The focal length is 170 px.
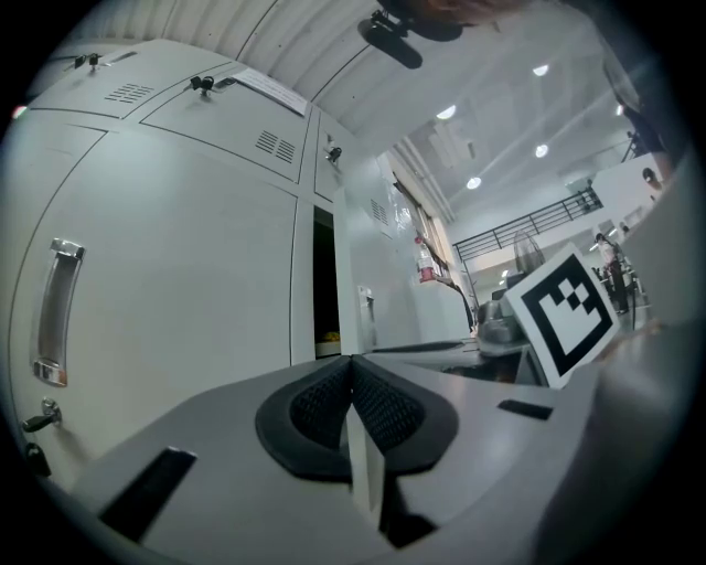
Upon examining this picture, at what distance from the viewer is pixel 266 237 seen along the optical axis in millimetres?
177

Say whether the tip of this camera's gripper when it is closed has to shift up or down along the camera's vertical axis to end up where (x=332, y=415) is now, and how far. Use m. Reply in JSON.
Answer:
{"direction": "down", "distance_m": 0.029}

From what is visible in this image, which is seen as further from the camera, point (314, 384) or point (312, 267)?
point (312, 267)

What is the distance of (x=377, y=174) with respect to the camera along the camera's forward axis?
52.9 centimetres

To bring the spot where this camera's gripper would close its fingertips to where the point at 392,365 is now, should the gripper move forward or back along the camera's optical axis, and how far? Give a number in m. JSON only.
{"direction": "back", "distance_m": 0.020}

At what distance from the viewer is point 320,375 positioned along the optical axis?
8.1cm

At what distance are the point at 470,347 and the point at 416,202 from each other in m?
5.54

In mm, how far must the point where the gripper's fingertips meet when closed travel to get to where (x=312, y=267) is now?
136

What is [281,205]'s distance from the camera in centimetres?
20.5

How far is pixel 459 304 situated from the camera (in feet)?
2.04

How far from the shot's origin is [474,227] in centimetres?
502.2

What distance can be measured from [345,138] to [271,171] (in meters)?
0.39

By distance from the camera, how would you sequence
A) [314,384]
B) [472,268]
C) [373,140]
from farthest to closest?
[472,268] > [373,140] > [314,384]

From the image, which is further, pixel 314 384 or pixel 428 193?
pixel 428 193

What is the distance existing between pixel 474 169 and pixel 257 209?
19.592 feet

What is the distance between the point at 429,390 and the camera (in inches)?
2.43

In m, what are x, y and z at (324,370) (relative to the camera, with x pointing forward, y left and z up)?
(0.087, 0.015, -0.053)

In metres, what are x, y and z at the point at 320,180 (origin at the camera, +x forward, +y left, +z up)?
(0.284, 0.058, 0.182)

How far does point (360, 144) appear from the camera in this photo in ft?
1.72

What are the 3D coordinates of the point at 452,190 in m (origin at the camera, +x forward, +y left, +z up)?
(4.526, -3.281, 2.810)

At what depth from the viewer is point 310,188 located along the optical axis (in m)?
0.26

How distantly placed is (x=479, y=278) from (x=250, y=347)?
6.61 m

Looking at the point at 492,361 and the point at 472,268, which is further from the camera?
the point at 472,268

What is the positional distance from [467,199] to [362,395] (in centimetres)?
673.4

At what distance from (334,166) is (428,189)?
17.432ft

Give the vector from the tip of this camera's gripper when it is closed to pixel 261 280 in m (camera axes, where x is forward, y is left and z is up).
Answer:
(0.050, 0.100, 0.049)

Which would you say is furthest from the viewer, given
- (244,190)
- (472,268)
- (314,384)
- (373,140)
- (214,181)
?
(472,268)
